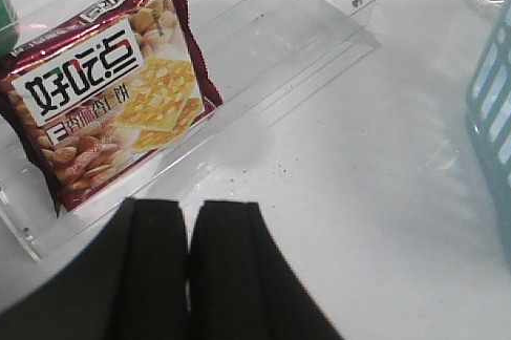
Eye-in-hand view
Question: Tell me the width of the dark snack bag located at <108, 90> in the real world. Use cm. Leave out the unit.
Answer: 13.4

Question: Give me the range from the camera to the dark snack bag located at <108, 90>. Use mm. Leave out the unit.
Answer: 332

